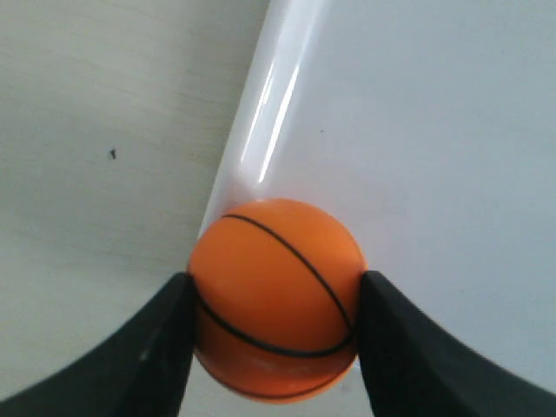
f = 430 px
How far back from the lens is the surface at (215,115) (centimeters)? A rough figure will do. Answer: About 15 cm.
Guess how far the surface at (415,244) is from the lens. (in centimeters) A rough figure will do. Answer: Approximately 16 cm.
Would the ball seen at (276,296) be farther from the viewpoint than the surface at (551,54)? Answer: No
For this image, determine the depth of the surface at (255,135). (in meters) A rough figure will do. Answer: Maybe 0.15 m.
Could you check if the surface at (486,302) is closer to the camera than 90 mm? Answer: No
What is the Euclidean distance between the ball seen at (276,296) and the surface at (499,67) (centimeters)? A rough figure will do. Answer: It comes to 11 cm.
